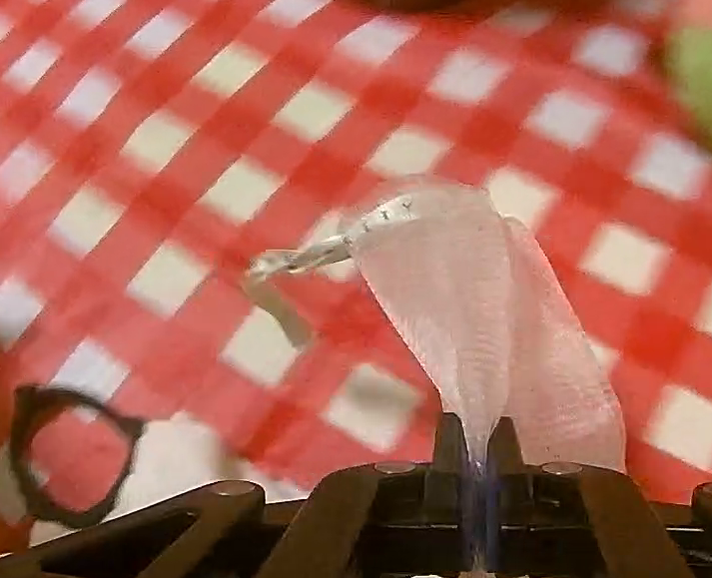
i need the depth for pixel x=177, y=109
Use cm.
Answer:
Pixel x=177, y=109 sits about 35.5cm away.
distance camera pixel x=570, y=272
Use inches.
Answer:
Looks like 11.6in.
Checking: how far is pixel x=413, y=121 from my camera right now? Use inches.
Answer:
It's roughly 13.4in from the lens.
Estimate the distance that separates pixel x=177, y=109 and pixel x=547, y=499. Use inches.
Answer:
That's roughly 11.9in.
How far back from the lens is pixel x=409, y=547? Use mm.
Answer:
Approximately 99mm.
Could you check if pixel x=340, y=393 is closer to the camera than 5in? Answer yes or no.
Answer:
No.
